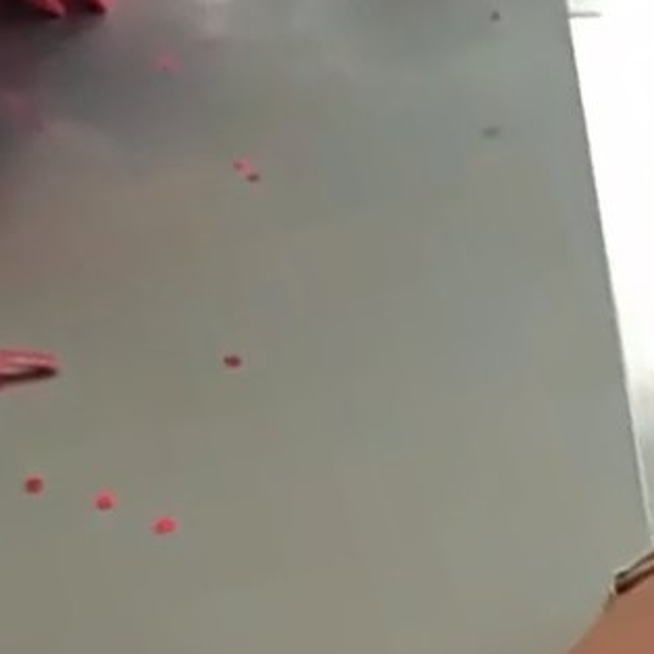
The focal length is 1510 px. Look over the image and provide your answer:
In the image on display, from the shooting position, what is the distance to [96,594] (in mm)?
548

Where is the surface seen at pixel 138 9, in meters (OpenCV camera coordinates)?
(-0.074, -0.125, 0.588)

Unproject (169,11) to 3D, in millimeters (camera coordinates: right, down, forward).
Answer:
(-62, -124, 588)

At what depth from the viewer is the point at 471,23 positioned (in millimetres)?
583

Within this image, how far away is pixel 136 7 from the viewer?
0.588m

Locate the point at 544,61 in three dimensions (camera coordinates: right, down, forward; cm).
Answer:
(8.3, -10.2, 56.8)

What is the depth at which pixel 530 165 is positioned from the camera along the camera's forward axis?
1.742 ft

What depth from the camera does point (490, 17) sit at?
0.582 metres

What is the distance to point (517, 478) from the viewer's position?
0.559 m

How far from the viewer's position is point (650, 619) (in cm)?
27.4

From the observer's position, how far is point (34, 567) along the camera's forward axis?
542 mm

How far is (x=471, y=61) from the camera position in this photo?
0.566 m
